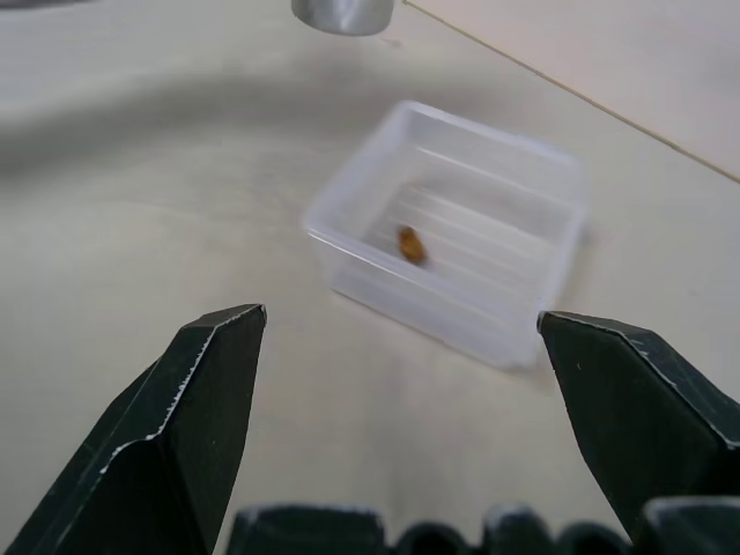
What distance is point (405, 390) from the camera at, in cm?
18.8 centimeters
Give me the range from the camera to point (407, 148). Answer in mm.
277 millimeters
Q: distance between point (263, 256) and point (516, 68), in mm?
263 millimeters
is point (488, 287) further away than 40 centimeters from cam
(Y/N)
N
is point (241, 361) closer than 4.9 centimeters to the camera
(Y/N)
N
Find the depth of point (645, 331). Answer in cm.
7.6 centimeters
